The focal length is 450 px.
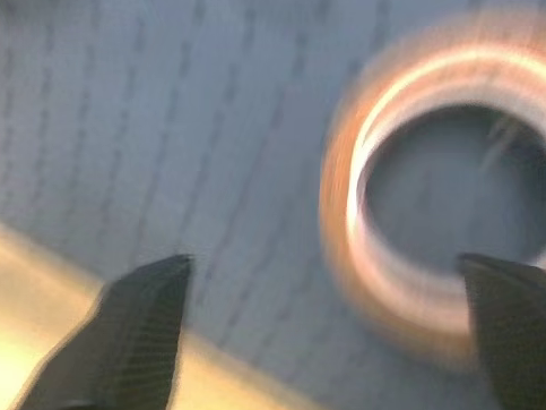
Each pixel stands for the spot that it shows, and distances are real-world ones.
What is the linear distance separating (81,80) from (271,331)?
0.561 ft

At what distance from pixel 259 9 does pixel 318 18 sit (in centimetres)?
2.5

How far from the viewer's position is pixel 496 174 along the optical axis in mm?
174

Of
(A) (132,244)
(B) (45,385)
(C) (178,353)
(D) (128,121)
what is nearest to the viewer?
(B) (45,385)

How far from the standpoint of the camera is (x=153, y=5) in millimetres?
195

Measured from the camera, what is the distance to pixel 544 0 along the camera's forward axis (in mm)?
149

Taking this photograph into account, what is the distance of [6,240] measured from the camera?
0.955 feet

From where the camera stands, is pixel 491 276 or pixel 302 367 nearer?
pixel 491 276

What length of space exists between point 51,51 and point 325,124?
13.9 cm

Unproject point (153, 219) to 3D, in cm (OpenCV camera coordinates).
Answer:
(-6.7, 0.8, 25.1)

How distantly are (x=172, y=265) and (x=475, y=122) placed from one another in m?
0.132

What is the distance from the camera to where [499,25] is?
0.154m

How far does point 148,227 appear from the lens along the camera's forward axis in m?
0.255

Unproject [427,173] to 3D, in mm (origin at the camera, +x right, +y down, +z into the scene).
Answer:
(64, -13, 184)

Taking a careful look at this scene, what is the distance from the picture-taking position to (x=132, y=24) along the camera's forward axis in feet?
0.662

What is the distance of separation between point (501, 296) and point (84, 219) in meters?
0.242

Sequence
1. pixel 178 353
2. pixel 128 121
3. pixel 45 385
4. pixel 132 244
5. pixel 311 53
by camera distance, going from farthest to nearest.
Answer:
pixel 132 244 → pixel 128 121 → pixel 311 53 → pixel 178 353 → pixel 45 385

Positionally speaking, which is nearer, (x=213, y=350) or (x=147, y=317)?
(x=147, y=317)

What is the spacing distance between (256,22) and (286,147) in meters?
0.054

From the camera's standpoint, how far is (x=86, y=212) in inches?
10.42

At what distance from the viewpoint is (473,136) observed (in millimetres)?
171

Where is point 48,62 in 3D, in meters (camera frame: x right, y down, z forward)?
(-0.112, -0.070, 0.224)
